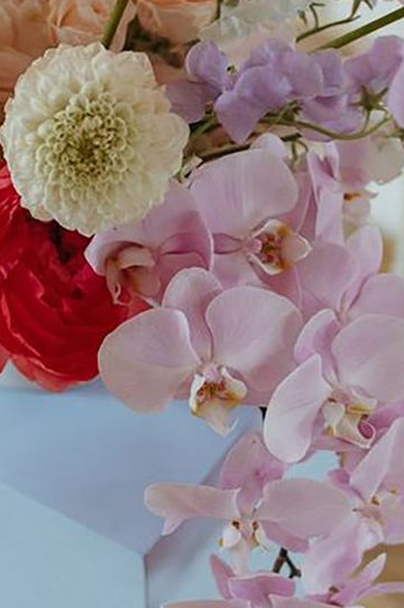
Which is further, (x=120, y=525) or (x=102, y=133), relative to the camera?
(x=120, y=525)

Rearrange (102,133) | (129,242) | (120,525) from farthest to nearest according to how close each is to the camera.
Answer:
(120,525) > (129,242) > (102,133)

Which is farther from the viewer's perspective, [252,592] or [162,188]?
[252,592]

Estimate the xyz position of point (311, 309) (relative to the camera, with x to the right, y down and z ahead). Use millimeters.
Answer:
(55, 3, 636)

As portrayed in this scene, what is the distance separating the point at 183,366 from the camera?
60 cm

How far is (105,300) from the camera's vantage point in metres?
0.63

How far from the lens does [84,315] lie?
630 millimetres

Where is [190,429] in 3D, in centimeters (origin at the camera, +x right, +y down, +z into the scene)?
(-1, 8, 84)

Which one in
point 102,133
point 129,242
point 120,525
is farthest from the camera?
point 120,525

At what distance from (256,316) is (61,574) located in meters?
0.31

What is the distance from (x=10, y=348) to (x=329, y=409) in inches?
6.3

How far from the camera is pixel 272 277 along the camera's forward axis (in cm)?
64

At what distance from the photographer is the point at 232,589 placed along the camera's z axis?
652 mm

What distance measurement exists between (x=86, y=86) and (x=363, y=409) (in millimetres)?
202

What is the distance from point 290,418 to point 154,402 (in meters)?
0.07

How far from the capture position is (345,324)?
2.06 ft

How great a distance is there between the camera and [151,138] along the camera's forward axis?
1.71ft

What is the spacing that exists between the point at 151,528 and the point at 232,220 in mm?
245

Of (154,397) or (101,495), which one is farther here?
(101,495)

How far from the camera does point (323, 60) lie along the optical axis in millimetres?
595

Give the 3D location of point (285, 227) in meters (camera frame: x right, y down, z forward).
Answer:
(0.04, -0.04, 0.62)

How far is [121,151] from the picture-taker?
0.52 meters

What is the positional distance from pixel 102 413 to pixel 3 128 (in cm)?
34
